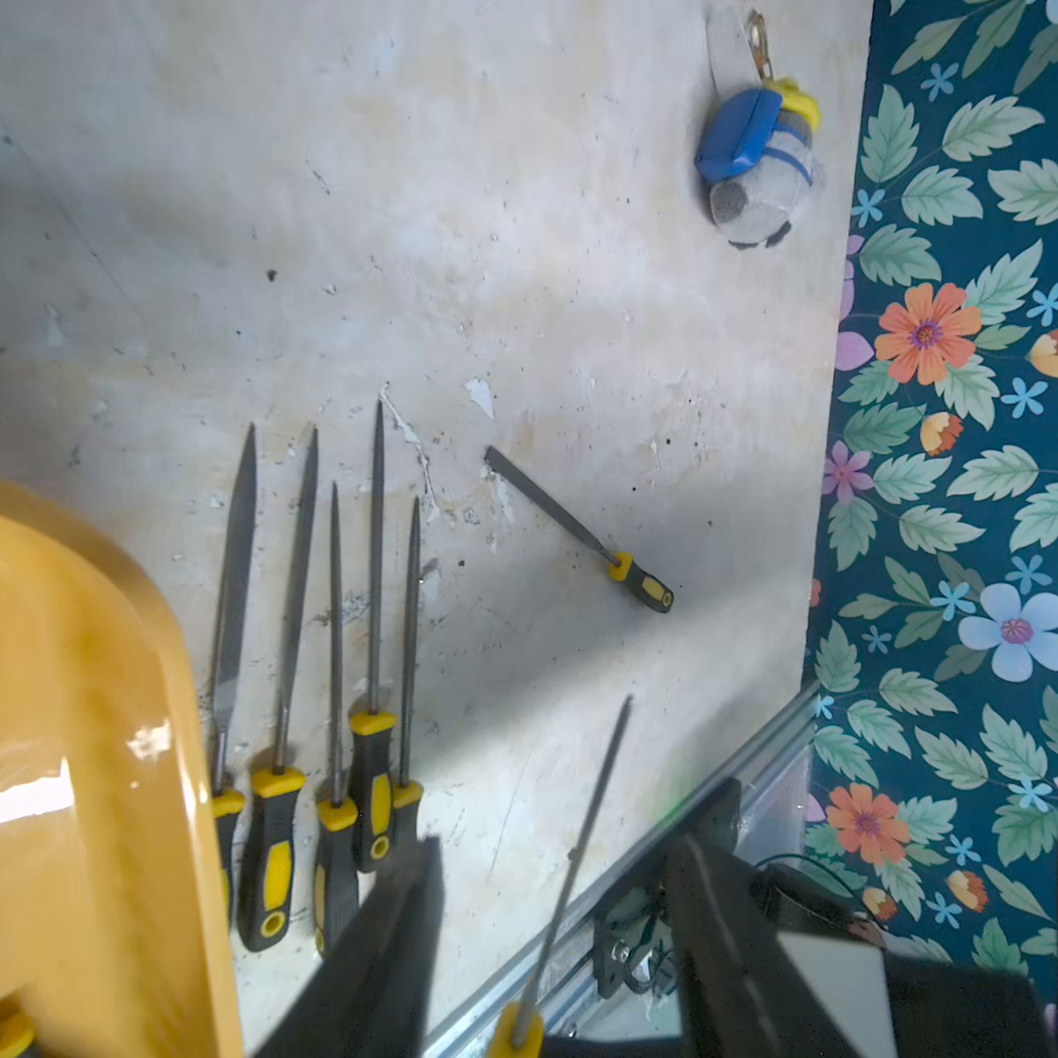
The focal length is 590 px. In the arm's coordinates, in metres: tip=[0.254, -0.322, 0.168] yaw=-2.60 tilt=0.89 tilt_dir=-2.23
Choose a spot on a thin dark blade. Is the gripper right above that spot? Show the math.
Thin dark blade: at (502, 465)
Spot straight below the gripper: (572, 865)
Error right in the picture ~ 0.127 m (measured parallel to the ground, though from here the point appears left of the landing spot)
Error up in the picture ~ 0.046 m
Picture right, in the arm's axes = (cos(yaw), sin(yaw)) = (cos(-2.60), sin(-2.60)) = (-0.857, -0.516)
Picture up, in the arm's axes = (-sin(yaw), cos(yaw)) = (0.516, -0.857)
Move = error right * picture right + error up * picture up = 0.127 * (-0.857, -0.516) + 0.046 * (0.516, -0.857) = (-0.085, -0.105) m
Target = tip + move = (0.254, -0.322) + (-0.085, -0.105) = (0.169, -0.427) m
Length of the move = sqrt((-0.085)**2 + (-0.105)**2) = 0.135 m
Lined up (within 0.02 m)? 0.135 >= 0.02, so no
